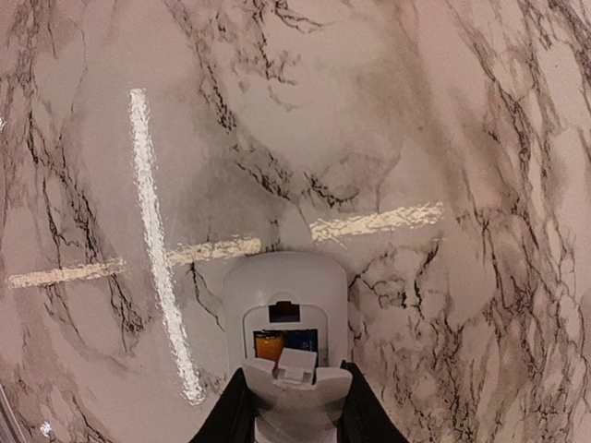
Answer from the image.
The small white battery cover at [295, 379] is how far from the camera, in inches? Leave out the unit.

2.7

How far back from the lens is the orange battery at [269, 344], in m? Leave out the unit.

0.099

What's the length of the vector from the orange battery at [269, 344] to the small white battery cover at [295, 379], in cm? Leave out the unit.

3.1

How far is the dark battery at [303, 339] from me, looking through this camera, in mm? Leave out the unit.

100

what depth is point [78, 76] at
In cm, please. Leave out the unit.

12.1

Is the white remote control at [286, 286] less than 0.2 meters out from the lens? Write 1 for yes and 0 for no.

1

